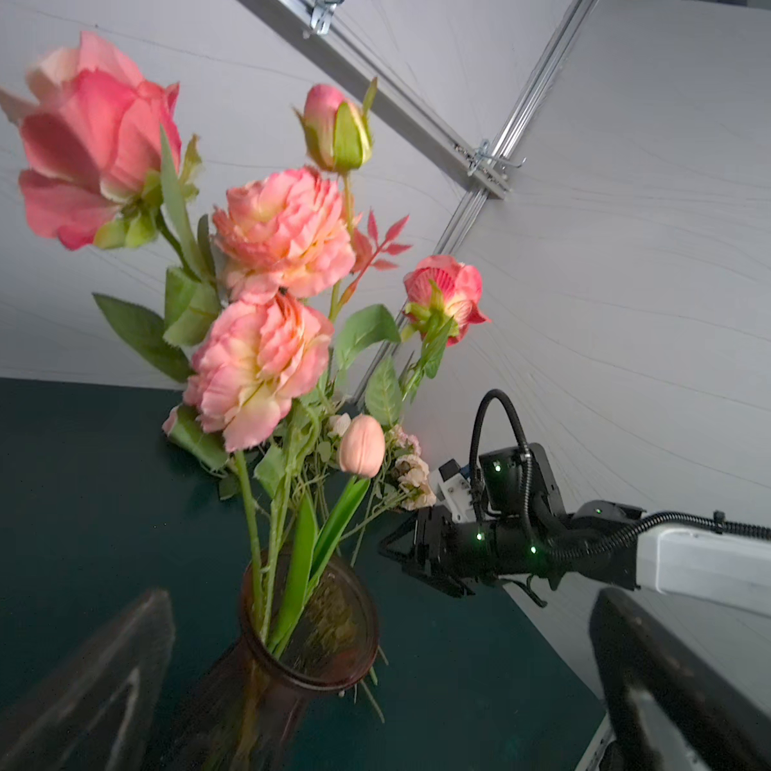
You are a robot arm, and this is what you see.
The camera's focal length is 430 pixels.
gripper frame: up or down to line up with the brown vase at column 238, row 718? It's down in the gripper's frame.
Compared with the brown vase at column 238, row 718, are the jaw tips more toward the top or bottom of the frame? The jaw tips are nearer the top of the frame than the brown vase at column 238, row 718.
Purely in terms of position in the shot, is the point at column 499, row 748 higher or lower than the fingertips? In the shot, the point at column 499, row 748 appears lower than the fingertips.
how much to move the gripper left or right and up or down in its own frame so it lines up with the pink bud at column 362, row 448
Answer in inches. You'd move 0.3 inches left and 3.6 inches down.
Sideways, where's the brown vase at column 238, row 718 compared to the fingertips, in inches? Probably 3.4 inches left.
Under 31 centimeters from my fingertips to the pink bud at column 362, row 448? Yes
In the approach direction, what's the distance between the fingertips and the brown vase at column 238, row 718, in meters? About 0.091 meters.
